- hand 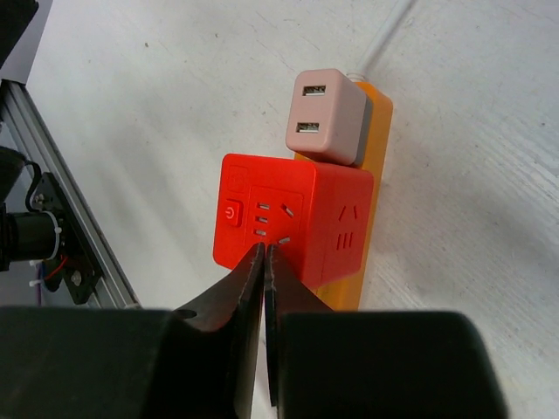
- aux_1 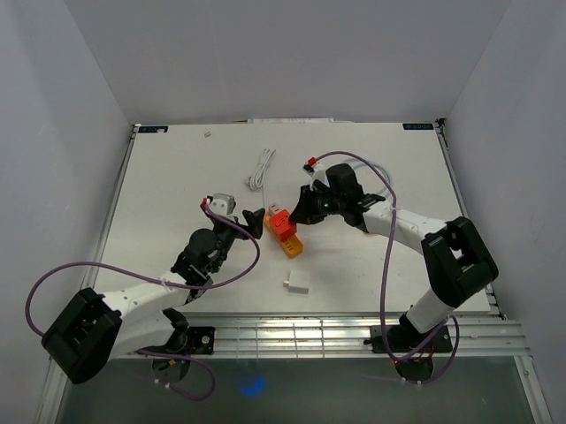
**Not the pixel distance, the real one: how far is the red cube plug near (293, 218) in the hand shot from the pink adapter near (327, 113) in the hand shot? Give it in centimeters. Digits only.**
5.2

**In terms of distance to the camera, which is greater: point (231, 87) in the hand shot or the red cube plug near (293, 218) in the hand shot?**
point (231, 87) in the hand shot

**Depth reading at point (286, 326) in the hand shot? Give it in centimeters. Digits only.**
3.4

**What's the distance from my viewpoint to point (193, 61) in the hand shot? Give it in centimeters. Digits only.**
32.2

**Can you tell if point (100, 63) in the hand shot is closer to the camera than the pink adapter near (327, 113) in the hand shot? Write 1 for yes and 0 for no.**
0

